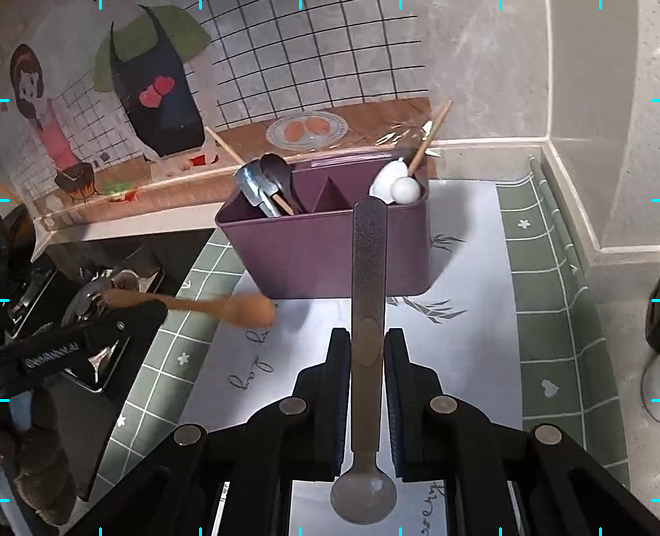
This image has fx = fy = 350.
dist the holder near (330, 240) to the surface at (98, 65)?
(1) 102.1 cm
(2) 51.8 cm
(2)
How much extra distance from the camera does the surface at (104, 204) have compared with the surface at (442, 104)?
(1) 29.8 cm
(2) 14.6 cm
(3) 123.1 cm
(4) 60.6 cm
(1)
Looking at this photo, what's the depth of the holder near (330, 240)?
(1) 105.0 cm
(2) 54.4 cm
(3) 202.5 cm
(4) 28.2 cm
(4)
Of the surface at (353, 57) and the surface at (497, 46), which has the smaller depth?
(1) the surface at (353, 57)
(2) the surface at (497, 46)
(2)
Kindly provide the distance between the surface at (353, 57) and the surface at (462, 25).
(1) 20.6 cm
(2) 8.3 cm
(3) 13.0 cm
(3)
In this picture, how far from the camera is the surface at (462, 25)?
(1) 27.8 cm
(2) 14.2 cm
(1)
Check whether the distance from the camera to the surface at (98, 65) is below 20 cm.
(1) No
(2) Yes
(1)
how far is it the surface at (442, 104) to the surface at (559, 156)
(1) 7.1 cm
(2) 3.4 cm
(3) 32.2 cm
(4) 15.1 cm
(4)
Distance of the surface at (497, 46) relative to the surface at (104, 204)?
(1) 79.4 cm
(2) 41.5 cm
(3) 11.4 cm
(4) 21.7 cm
(1)
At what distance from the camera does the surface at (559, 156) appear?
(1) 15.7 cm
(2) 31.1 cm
(2)
